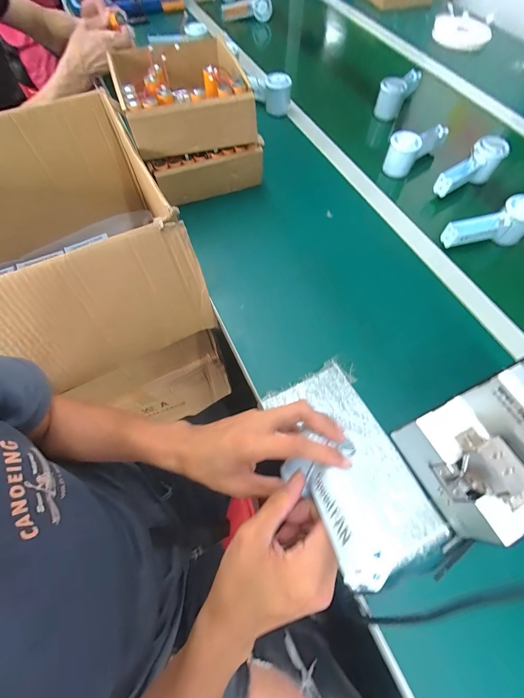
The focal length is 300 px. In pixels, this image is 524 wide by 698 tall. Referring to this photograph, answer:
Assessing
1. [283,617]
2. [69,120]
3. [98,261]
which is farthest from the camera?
[69,120]

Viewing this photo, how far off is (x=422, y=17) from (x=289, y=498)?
133.4 centimetres

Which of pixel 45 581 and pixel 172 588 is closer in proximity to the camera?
pixel 45 581

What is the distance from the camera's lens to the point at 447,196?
0.592 m

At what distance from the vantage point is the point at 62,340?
0.422m

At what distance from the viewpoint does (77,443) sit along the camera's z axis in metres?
0.353

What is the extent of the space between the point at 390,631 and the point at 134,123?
0.919 meters

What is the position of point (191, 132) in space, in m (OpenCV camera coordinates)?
(-0.106, -0.328, 0.461)

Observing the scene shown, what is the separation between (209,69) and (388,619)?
3.149 feet

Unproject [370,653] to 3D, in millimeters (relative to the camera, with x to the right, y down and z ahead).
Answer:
(182, 510, 509)

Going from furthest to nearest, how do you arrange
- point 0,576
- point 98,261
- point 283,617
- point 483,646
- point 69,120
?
point 69,120, point 483,646, point 98,261, point 283,617, point 0,576

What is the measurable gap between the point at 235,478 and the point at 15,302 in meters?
0.343

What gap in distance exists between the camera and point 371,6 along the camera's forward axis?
1.003 m

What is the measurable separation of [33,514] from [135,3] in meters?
1.282

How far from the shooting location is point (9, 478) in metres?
0.234

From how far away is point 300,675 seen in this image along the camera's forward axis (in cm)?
44.4

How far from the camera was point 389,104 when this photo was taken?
66.8 cm

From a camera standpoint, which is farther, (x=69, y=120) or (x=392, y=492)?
(x=69, y=120)

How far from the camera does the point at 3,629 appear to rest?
18.5cm

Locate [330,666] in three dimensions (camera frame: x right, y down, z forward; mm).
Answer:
(107, 493, 472)

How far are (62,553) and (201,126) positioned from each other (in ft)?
1.811

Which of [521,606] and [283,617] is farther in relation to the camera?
[521,606]

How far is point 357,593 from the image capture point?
0.308 metres
